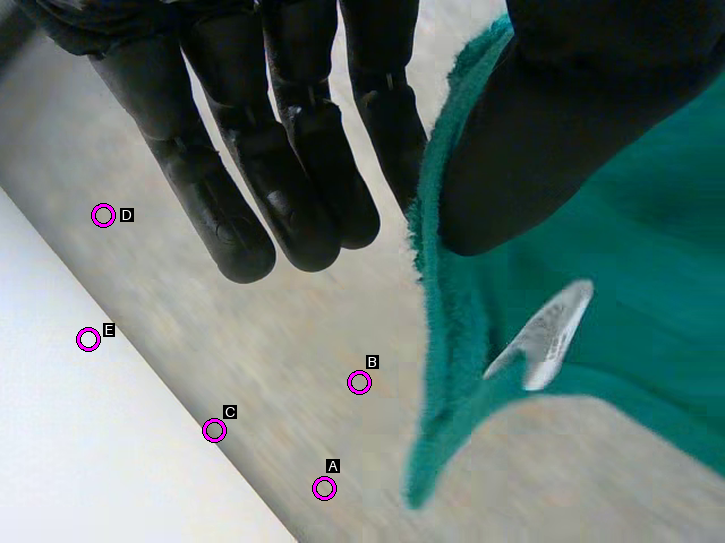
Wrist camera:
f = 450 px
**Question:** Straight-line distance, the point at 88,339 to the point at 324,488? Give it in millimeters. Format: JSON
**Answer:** {"value_mm": 438}

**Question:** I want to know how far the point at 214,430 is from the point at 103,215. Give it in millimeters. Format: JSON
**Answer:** {"value_mm": 468}

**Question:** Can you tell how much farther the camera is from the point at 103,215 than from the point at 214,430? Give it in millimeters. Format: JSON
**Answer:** {"value_mm": 172}

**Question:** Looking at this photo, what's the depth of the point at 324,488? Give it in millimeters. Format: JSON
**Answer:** {"value_mm": 585}

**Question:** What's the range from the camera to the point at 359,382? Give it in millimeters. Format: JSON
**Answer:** {"value_mm": 604}

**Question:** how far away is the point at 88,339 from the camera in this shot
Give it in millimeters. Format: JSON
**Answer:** {"value_mm": 699}

